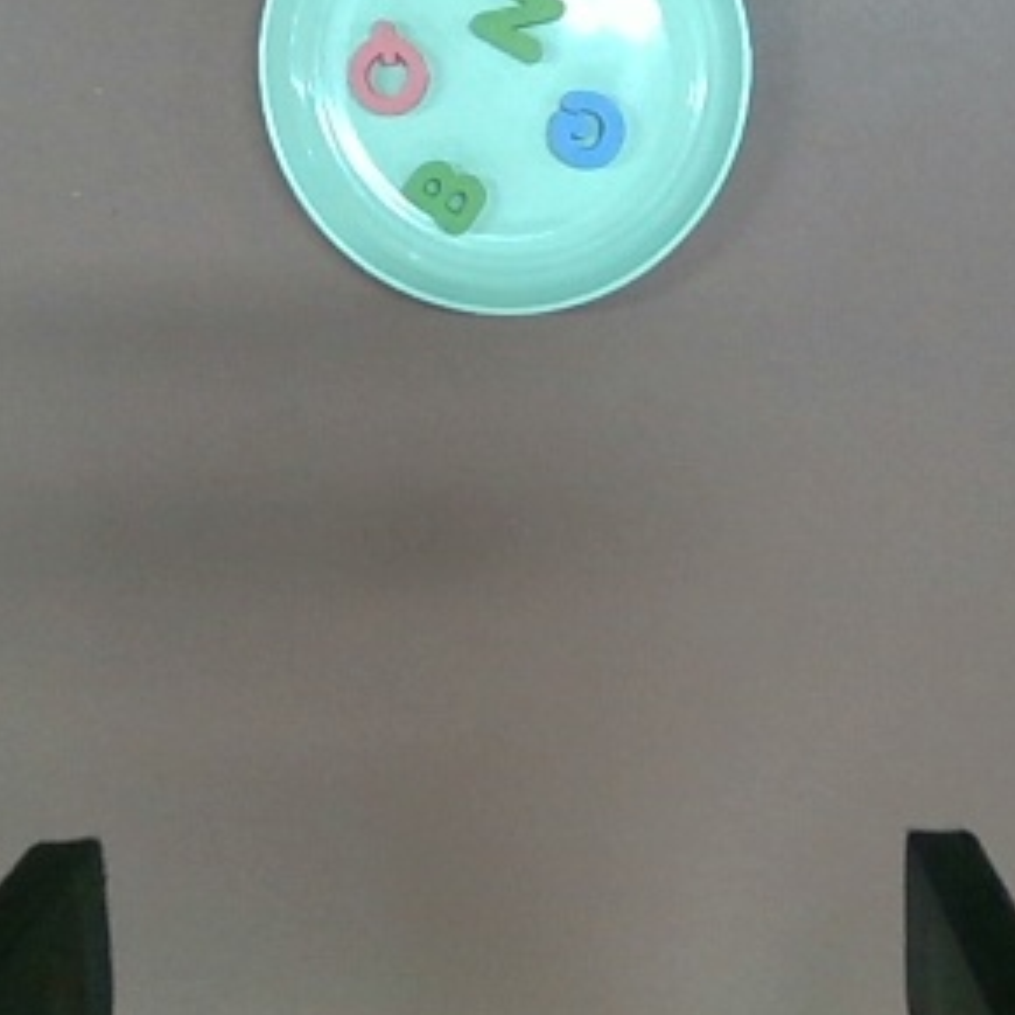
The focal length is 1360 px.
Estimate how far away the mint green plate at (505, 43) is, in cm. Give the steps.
Real size ~ 19.8 cm
Edges: (260, 64), (750, 64)
Size in pixels = 750 - 260 = 490 px
Depth = focal length * real size / size in pixels = 1360 * 19.8 / 490 = 55.0 cm
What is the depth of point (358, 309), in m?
0.590
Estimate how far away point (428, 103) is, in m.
0.568
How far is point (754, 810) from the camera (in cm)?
62.8
